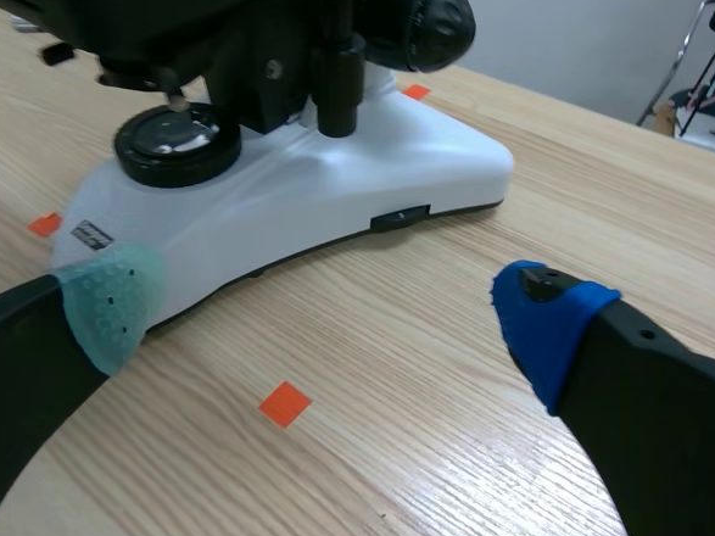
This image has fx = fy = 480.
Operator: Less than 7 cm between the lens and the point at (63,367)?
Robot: No
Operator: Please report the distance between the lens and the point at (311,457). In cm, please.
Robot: 22.5 cm
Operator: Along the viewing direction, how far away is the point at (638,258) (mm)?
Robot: 317 mm
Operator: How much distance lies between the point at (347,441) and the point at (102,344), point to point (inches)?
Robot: 6.0 in
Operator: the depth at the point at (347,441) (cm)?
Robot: 23.1 cm
